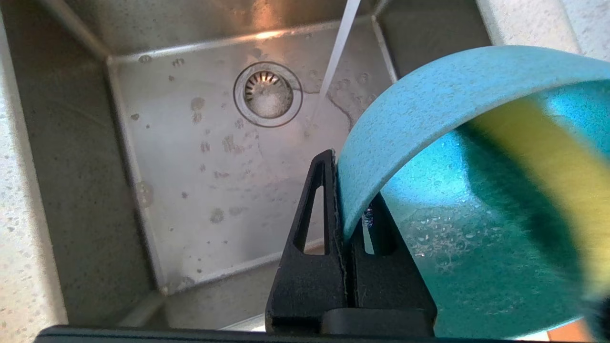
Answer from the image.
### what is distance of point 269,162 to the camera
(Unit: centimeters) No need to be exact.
50 cm.

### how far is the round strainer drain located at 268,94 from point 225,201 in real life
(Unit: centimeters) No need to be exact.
19 cm.

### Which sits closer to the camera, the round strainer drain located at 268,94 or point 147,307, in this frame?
Point 147,307.

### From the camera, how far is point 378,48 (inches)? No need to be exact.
22 in.

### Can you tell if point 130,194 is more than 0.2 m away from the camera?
Yep.

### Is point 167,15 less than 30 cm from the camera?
Nope.

